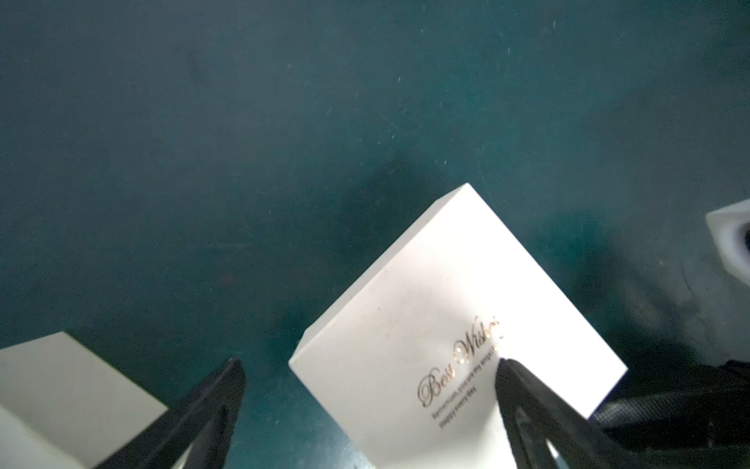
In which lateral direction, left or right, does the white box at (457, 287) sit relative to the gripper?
right
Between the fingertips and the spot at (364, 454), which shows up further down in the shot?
the spot at (364, 454)
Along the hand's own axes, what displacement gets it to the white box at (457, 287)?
right: 30 mm; up: 28 mm; forward: 13 mm
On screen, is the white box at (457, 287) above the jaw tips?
yes
